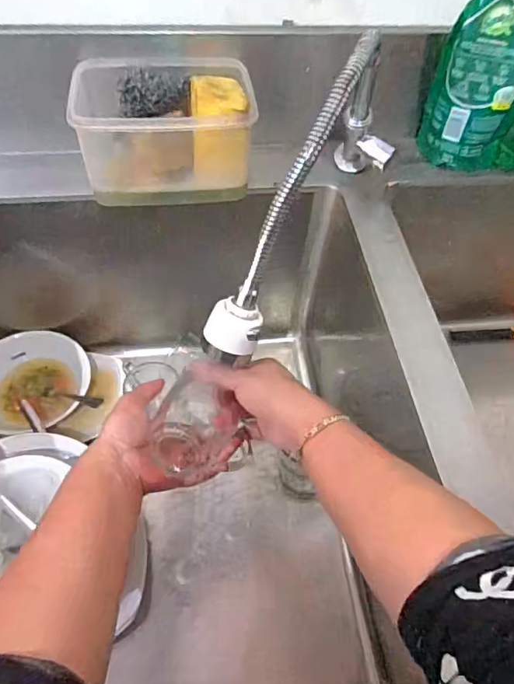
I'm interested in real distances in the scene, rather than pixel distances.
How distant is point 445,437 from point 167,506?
0.381m

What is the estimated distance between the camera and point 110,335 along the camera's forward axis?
30.39 inches

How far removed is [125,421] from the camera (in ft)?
1.432

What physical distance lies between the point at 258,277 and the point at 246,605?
402 millimetres

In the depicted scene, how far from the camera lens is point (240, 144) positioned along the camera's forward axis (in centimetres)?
48.9

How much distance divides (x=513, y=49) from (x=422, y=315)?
288 mm

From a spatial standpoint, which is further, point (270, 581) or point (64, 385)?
point (64, 385)

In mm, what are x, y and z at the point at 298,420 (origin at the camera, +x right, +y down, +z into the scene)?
(34, 65, 408)

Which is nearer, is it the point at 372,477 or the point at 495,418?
the point at 372,477

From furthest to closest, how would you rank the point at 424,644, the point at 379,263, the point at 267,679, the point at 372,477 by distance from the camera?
the point at 267,679, the point at 379,263, the point at 372,477, the point at 424,644

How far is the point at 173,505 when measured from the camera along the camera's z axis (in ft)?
2.092

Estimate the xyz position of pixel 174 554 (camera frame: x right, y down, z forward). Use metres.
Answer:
(-0.100, 0.259, 0.606)

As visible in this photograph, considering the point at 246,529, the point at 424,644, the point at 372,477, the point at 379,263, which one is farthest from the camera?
the point at 246,529

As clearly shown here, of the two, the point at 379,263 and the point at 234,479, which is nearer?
the point at 379,263

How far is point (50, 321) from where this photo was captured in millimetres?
720

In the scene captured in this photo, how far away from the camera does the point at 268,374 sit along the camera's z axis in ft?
1.424

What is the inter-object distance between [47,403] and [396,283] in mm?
506

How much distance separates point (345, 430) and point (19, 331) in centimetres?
52.0

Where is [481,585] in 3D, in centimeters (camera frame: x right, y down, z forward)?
(12.0, 13.1, 26.7)

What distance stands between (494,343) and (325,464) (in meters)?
0.551

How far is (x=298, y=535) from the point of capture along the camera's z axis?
2.031 ft

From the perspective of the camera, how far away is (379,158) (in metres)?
0.517

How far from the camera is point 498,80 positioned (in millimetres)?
511
